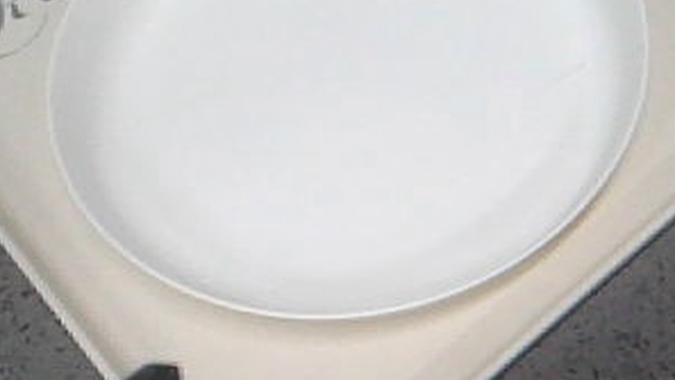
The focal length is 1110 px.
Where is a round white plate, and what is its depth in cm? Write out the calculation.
Location: (351, 69)
Endpoints: (51, 75), (646, 75)
Size in pixels = 646 - 51 = 595 px
Real size ≈ 18.3 cm
Depth = focal length · real size / size in pixels = 1110 · 18.3 / 595 = 34.1 cm
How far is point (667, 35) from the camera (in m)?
0.36
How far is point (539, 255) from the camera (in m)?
0.32
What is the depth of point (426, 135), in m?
0.34
